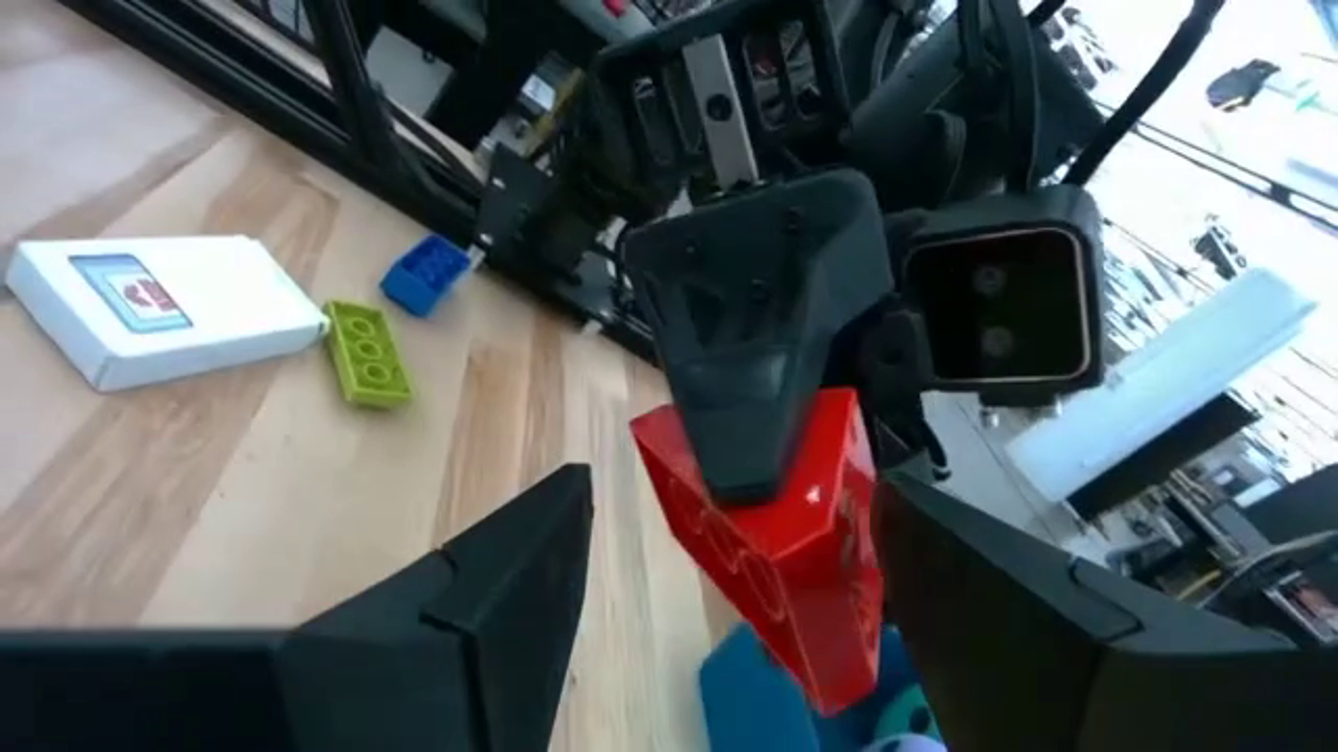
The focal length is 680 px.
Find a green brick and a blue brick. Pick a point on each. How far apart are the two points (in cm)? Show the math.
Green brick: at (373, 379), depth: about 33.6 cm
Blue brick: at (429, 268), depth: about 42.2 cm
Offset across the image: about 6.9 cm
Depth offset = 42.2 - 33.6 = 8.6 cm
Straight-line distance = sqrt(offset across the image^2 + depth offset^2) = sqrt(6.9^2 + 8.6^2) = 11.0 cm
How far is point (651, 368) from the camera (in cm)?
59.3
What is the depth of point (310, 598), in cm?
25.4
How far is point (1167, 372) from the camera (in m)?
3.994
